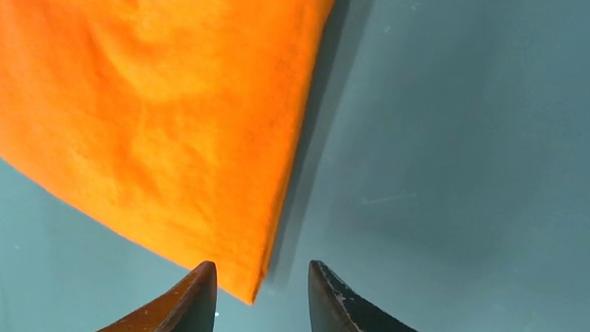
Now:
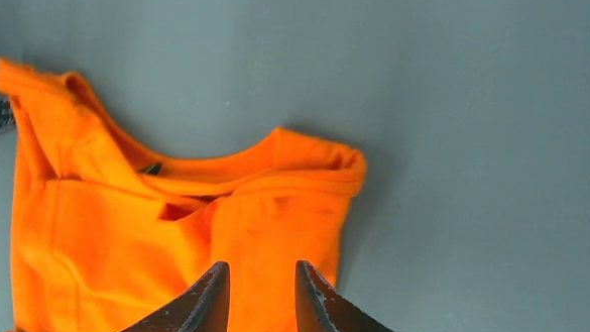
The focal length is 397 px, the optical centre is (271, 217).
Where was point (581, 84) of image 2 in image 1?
out of view
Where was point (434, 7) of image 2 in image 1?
out of view
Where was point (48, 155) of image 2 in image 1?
out of view
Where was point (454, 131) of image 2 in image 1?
out of view
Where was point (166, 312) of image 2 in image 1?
on the gripper
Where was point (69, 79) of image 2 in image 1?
out of view
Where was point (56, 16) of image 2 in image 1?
out of view
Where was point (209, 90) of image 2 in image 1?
out of view
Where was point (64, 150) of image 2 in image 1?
out of view
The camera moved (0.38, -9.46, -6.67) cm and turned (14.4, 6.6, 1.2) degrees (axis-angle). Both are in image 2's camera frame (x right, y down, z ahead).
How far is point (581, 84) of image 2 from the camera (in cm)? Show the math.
Same point in image 1: out of view, so can't triangulate
Depth ≈ 15.0 cm
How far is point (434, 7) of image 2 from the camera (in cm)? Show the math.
Same point in image 1: out of view, so can't triangulate
Depth ≈ 16.4 cm
